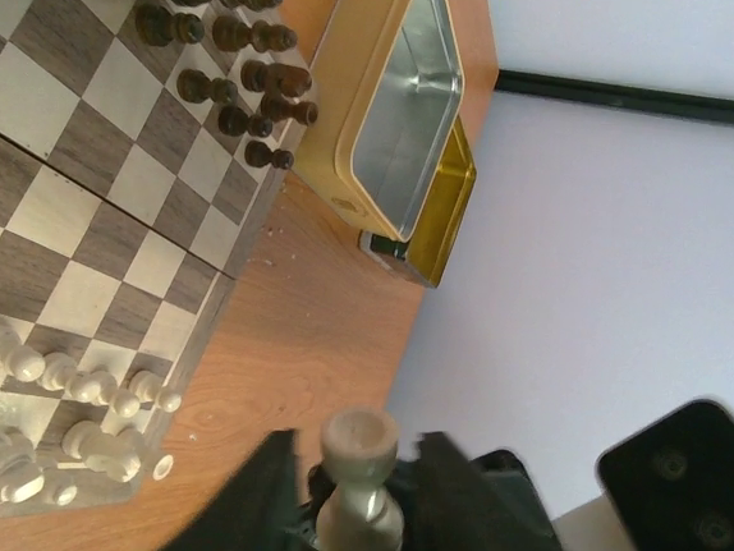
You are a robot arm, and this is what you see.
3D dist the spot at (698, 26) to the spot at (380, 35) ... 0.534 metres
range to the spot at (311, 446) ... 0.574 metres
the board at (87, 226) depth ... 0.208 metres
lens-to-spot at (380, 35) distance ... 0.351 metres
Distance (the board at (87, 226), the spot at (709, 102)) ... 0.899 metres
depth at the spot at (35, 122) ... 0.177 metres
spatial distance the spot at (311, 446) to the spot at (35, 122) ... 0.475 metres
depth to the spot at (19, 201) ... 0.180 metres
